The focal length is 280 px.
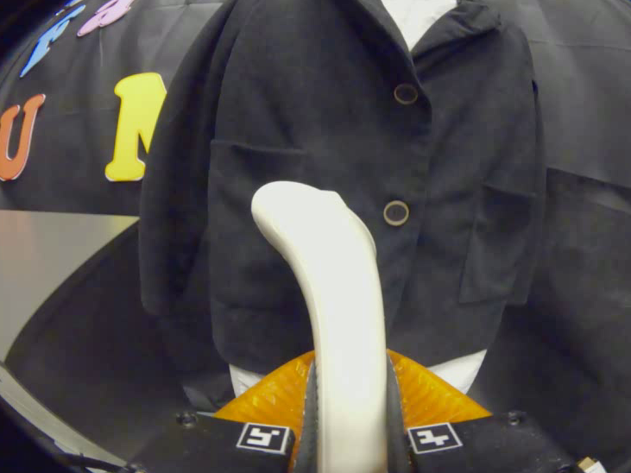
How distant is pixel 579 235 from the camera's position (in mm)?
312

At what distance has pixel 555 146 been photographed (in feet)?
1.109

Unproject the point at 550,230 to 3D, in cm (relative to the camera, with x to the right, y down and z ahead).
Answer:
(42.1, -1.5, 37.1)

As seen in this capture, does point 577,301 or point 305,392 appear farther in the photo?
point 577,301

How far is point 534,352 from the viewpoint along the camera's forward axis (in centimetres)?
36.2

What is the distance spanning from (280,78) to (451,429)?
0.773 feet

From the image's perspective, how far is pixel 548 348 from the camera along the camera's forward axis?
13.21 inches

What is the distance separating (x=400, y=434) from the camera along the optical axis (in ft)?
0.197

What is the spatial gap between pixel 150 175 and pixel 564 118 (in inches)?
24.59

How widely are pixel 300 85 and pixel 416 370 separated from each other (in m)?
0.211

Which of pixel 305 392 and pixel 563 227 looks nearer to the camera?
pixel 305 392

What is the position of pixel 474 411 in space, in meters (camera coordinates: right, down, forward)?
(0.053, 0.071, 0.066)

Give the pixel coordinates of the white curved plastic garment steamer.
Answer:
(331, 291)

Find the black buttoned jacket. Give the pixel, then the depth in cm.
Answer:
(313, 145), 17.9 cm

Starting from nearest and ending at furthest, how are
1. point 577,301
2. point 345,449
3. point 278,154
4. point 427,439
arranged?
point 427,439, point 345,449, point 278,154, point 577,301

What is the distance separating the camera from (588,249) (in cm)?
29.5

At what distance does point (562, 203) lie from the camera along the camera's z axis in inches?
13.60

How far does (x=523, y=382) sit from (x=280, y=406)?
58.4 cm

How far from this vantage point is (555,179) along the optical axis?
354 millimetres
